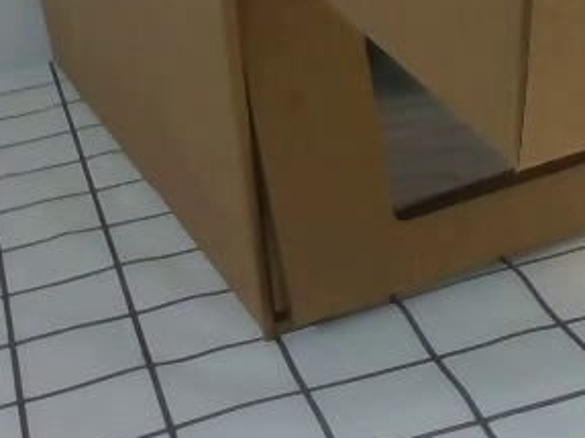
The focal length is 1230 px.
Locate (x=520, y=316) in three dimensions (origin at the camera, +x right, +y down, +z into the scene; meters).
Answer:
(0.083, 0.036, 0.454)

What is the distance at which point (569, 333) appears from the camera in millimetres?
442

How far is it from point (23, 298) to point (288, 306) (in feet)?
0.399

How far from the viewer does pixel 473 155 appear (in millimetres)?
482

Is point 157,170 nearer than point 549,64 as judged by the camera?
No

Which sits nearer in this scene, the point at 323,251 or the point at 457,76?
the point at 457,76

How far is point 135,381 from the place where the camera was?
0.444 m

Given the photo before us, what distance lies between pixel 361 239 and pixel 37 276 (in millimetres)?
151

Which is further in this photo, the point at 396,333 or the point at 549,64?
the point at 396,333

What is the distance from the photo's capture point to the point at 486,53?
27.0cm

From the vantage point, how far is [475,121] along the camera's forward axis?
28.3 centimetres

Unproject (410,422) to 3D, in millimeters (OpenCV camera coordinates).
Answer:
(39, 67, 408)

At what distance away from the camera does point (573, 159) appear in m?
0.481

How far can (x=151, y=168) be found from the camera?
22.22 inches

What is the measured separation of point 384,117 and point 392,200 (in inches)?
1.71

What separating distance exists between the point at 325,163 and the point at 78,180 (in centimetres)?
19.9

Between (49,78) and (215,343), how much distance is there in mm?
314

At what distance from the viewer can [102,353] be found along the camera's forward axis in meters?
0.462

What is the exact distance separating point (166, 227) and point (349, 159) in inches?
5.26

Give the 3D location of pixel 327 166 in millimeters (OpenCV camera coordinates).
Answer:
(12, -19, 433)

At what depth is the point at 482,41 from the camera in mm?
271
